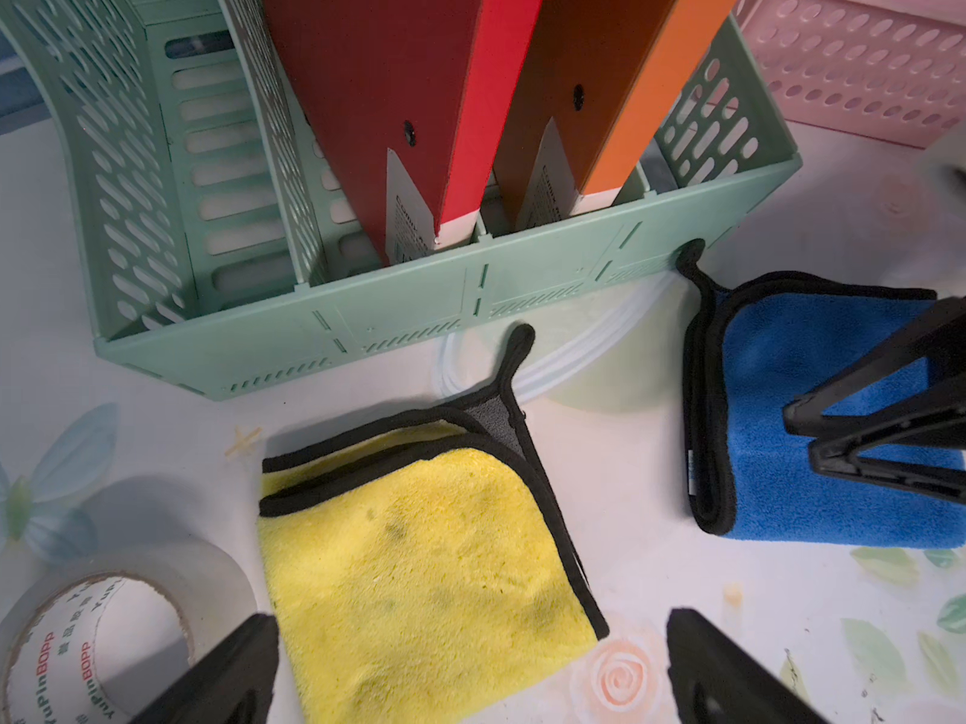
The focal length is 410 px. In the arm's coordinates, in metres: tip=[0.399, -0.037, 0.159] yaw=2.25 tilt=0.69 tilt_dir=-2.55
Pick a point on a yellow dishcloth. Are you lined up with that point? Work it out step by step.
Yellow dishcloth: pixel (419, 565)
Spot straight below the gripper: (458, 533)
Offset right in the image ~ -0.021 m
Offset up in the image ~ -0.014 m
Image right, in the arm's axes = (cos(yaw), sin(yaw)) = (cos(2.25), sin(2.25)) = (-0.628, 0.778)
Image up, in the arm's axes = (-sin(yaw), cos(yaw)) = (-0.778, -0.628)
Move = offset right * image right + offset up * image up = -0.021 * (-0.628, 0.778) + (-0.014) * (-0.778, -0.628) = (0.024, -0.008) m
Goal = tip + move = (0.399, -0.037) + (0.024, -0.008) = (0.423, -0.045) m
Distance to move = sqrt(0.024**2 + (-0.008)**2) = 0.025 m
Lined up (within 0.02 m)? 0.025 >= 0.02, so no
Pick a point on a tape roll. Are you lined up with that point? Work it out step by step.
Tape roll: pixel (29, 633)
Spot straight below the gripper: (458, 533)
Offset right in the image ~ -0.190 m
Offset up in the image ~ -0.033 m
Image right, in the arm's axes = (cos(yaw), sin(yaw)) = (cos(2.25), sin(2.25)) = (-0.628, 0.778)
Image up, in the arm's axes = (-sin(yaw), cos(yaw)) = (-0.778, -0.628)
Move = offset right * image right + offset up * image up = -0.190 * (-0.628, 0.778) + (-0.033) * (-0.778, -0.628) = (0.145, -0.127) m
Goal = tip + move = (0.399, -0.037) + (0.145, -0.127) = (0.544, -0.164) m
Distance to move = sqrt(0.145**2 + (-0.127)**2) = 0.193 m
Lined up (within 0.02 m)? 0.193 >= 0.02, so no
